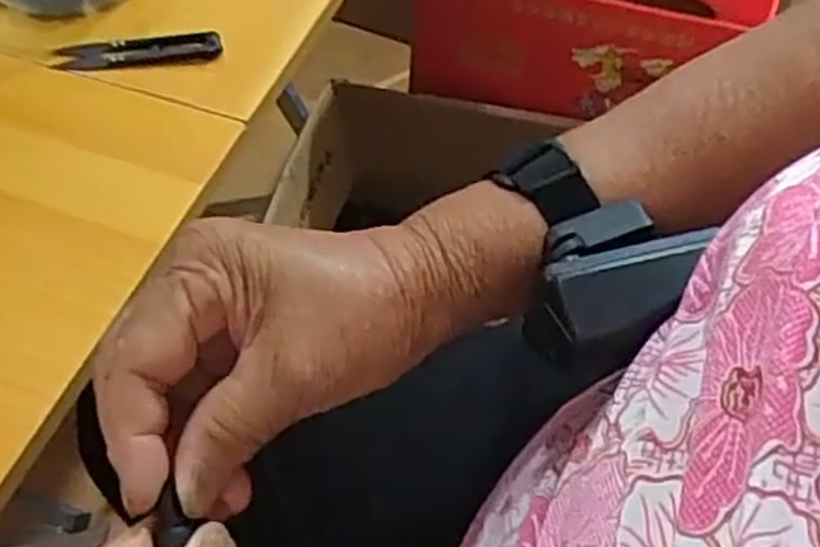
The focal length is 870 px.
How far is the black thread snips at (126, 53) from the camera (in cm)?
53.6
